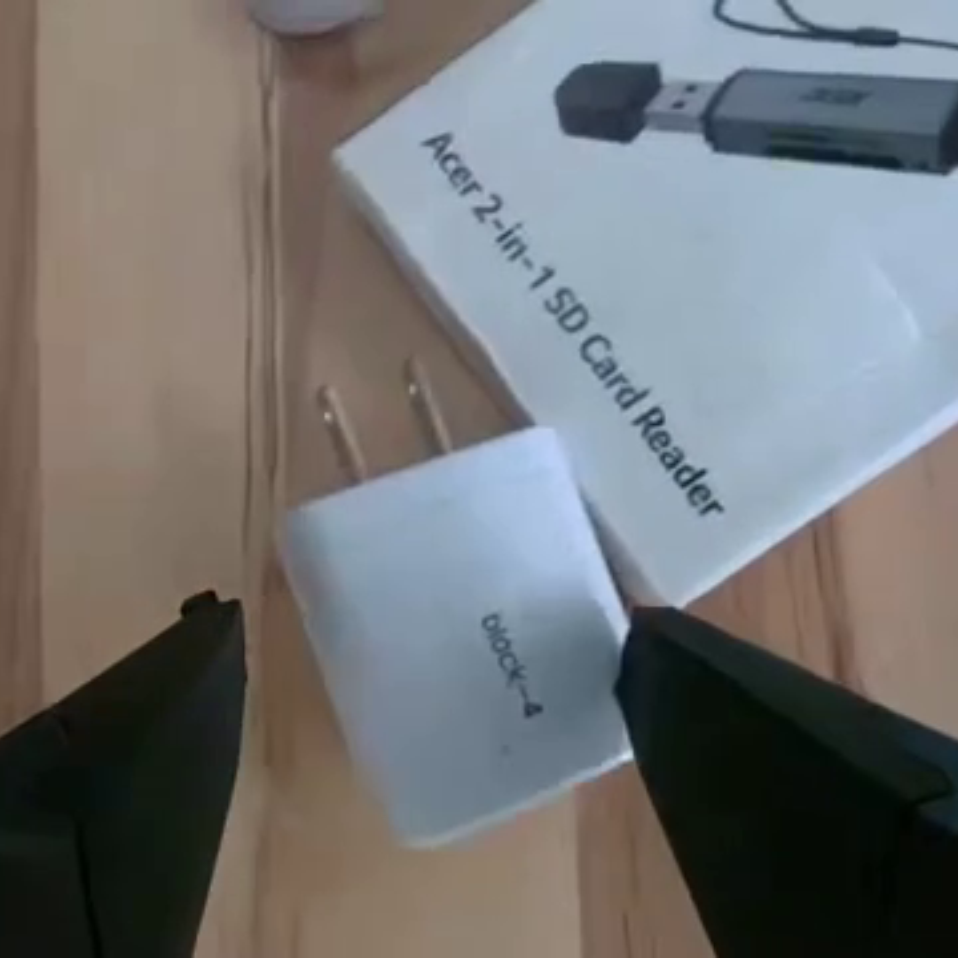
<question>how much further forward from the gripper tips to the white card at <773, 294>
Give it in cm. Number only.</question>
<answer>2.4</answer>
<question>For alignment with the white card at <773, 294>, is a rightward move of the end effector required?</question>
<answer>yes</answer>
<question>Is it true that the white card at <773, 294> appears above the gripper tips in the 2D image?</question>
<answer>yes</answer>
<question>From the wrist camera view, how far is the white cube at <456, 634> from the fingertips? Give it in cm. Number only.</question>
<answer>0.2</answer>
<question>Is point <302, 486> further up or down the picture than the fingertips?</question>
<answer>up</answer>
